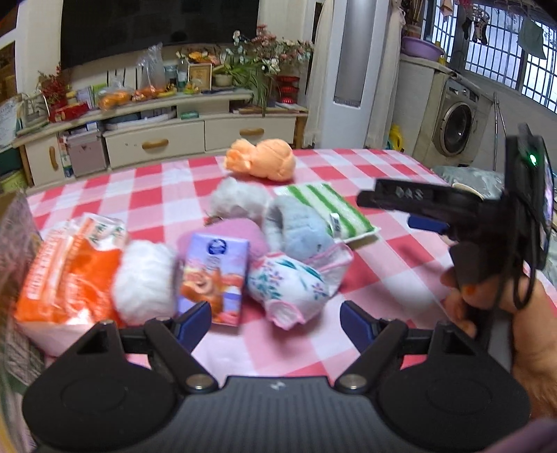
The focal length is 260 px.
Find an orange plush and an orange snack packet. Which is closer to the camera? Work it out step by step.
Orange plush: pixel (271, 159), depth ~ 35.9 cm
Orange snack packet: pixel (64, 296), depth ~ 13.6 cm
Comparison: 13.6 < 35.9
Closer to the camera: orange snack packet
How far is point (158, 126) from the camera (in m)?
1.047
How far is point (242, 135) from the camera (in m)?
1.247
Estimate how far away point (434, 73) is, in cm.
117.3
